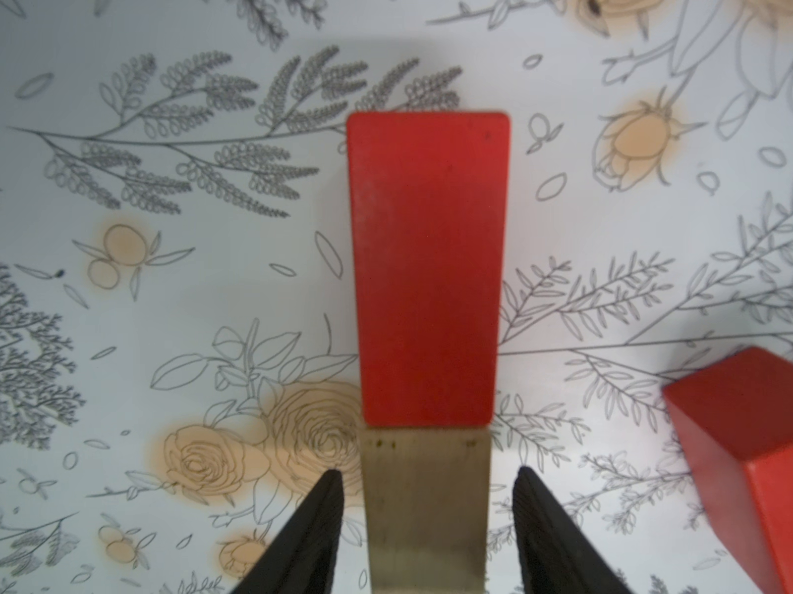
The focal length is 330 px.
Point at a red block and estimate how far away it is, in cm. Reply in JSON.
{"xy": [429, 268], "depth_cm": 6.3}
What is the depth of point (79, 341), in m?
0.10
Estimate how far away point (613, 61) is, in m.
0.08
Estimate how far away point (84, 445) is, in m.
0.11
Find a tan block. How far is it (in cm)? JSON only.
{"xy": [426, 508], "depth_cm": 7.7}
